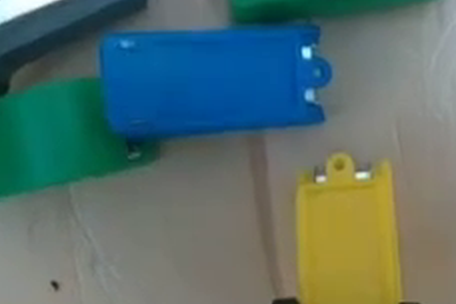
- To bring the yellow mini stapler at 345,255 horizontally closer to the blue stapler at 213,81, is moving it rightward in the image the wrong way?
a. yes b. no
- a
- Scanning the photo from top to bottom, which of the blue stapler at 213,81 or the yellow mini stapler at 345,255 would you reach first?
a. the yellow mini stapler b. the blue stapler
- b
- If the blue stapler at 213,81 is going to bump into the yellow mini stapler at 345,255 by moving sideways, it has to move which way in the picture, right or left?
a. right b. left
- a
